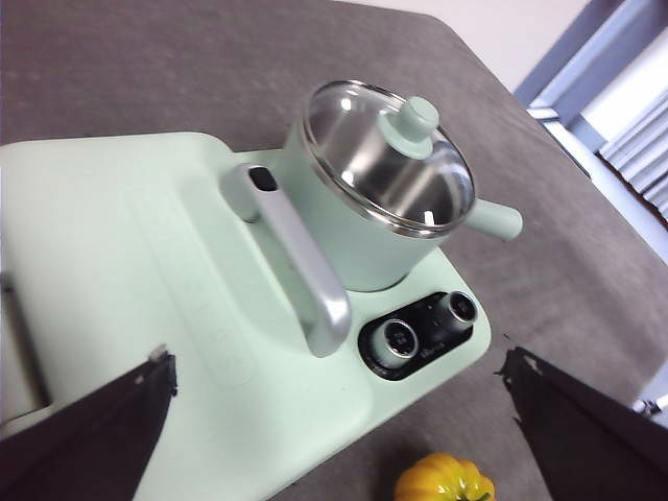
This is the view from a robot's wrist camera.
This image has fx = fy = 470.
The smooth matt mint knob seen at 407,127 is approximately 4.1 cm in width.
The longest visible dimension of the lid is 15.1 cm.
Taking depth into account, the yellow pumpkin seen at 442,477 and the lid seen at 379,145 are 24.6 cm apart.
